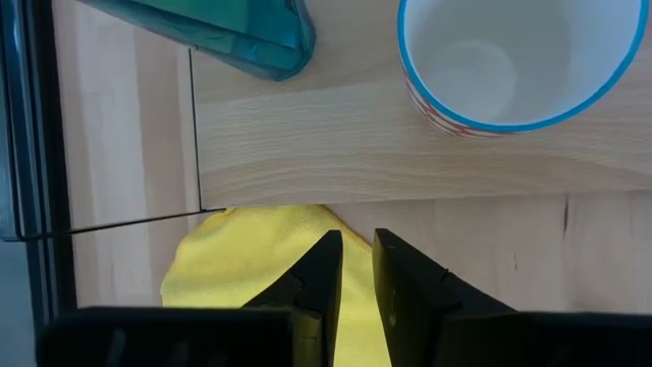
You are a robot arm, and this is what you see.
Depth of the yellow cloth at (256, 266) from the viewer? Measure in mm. 300 millimeters
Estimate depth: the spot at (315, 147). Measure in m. 0.252 meters
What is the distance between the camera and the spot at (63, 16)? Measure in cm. 35.1 centimeters
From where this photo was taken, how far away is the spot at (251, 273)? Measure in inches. 11.7 inches
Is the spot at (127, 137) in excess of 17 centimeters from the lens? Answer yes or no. yes
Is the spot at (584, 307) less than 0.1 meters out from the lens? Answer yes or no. no
